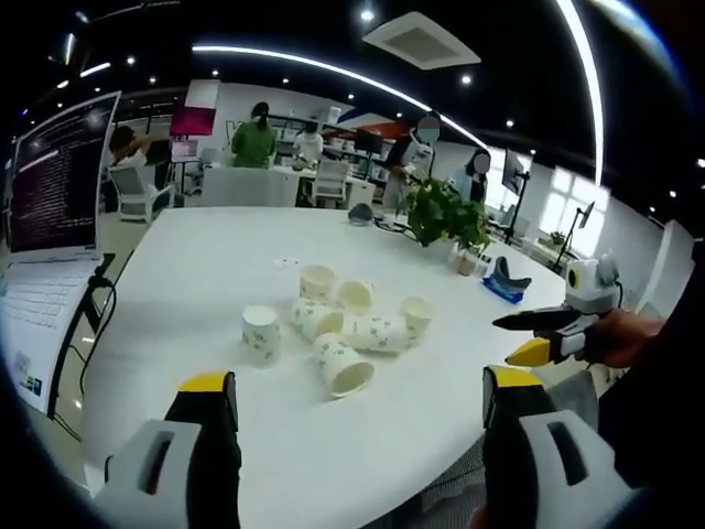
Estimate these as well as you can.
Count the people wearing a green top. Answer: There is one person wearing a green top.
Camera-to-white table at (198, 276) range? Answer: Looks like 0.47 m.
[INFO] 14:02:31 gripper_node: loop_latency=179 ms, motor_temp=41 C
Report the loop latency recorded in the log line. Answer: 179 ms
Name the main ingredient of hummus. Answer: Chickpeas
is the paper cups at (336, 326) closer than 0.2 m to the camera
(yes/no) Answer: no
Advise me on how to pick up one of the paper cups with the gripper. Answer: Close the jaws gently around the cup's sides, using only light force so the thin paper doesn't crush.
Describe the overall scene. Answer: A white table in an office holds a cluster of patterned paper cups, some tipped over, with a leafy plant further back. A laptop is open on the left, and gripper jaws with yellow tips reach in from the bottom. Several people are in the background among desks and shelves, under a dark ceiling with strip lights.
